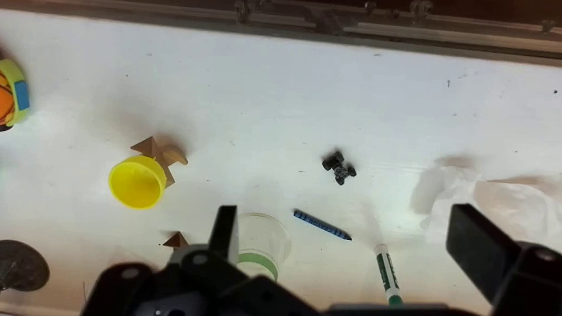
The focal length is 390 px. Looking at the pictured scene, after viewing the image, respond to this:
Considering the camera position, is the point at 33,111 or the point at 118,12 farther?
the point at 33,111

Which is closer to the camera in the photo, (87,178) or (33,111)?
(33,111)

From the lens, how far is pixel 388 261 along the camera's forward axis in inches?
19.57

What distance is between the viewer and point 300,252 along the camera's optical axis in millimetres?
538

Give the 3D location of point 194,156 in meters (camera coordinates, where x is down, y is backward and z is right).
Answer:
(-0.001, -0.488, -0.108)

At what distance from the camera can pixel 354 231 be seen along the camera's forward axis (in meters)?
0.52

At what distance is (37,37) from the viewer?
435 millimetres

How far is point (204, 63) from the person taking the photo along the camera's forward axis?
43.8cm

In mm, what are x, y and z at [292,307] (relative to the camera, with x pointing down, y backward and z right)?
(33, -87, 3)

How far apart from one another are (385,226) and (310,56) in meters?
0.24

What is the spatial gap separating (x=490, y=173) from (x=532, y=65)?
0.415 ft

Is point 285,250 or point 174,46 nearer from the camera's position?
point 174,46

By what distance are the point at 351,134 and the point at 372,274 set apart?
0.691 ft

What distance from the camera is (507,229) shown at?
491 mm

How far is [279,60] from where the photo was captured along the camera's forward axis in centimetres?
43.3

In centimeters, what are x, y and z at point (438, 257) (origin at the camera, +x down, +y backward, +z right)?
(13.3, -52.7, 21.0)

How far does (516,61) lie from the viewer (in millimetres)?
423

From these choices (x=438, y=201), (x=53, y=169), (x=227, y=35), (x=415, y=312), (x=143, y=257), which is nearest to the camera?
(x=415, y=312)

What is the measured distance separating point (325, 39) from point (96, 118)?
286mm

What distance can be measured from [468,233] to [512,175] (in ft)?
1.27

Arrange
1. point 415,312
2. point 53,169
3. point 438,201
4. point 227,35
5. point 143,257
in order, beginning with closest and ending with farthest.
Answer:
point 415,312 < point 227,35 < point 438,201 < point 53,169 < point 143,257

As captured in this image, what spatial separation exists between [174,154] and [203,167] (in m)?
0.04

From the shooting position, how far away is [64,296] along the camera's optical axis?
0.60 meters
